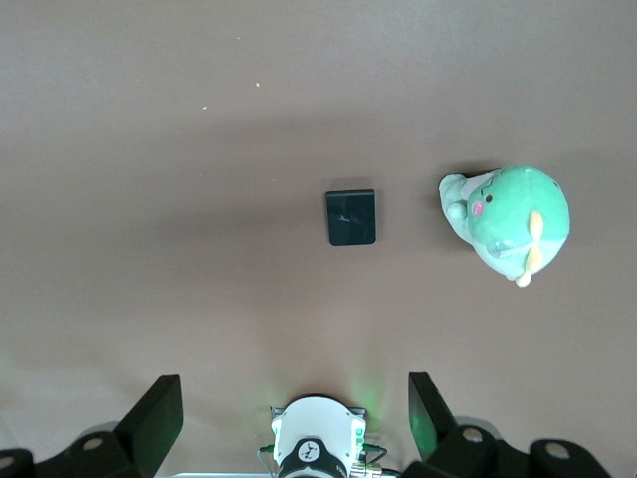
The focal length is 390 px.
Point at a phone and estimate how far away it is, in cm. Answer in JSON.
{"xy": [351, 216], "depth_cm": 57.3}
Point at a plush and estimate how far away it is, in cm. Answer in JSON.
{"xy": [511, 220], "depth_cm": 39.6}
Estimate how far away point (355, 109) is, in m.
0.525
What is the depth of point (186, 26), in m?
0.501
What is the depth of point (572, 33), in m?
0.465
